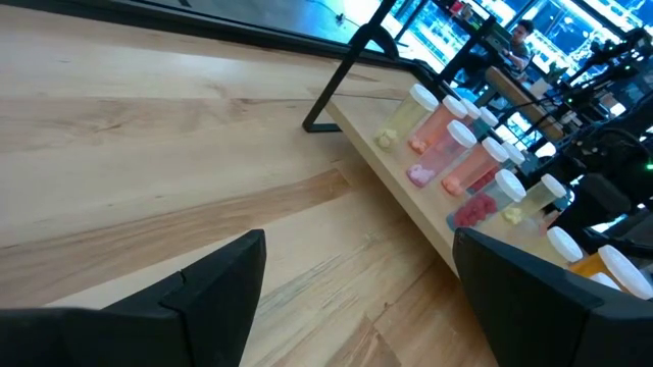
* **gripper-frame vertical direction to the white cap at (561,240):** Down.
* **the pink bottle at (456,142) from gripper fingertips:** 19.3 centimeters.
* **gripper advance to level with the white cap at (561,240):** 11.3 centimeters.
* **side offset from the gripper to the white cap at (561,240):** Right: 15.6 centimeters.
